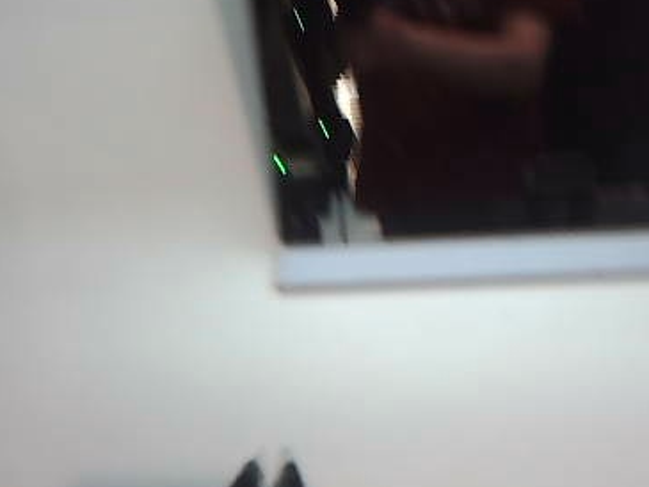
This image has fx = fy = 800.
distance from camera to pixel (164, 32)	44.9 centimetres
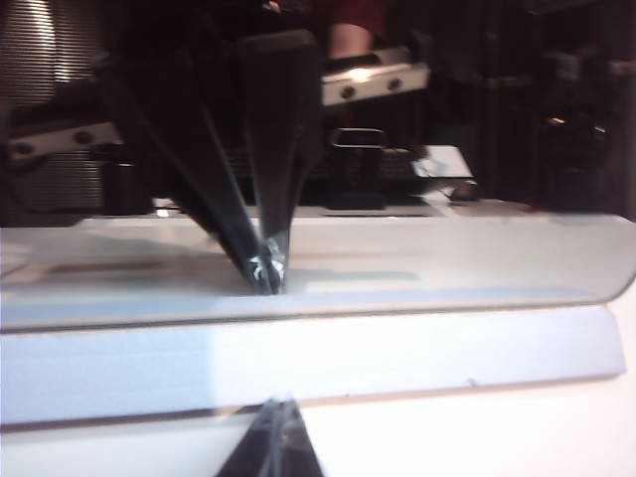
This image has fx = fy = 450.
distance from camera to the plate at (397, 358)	11.8 centimetres
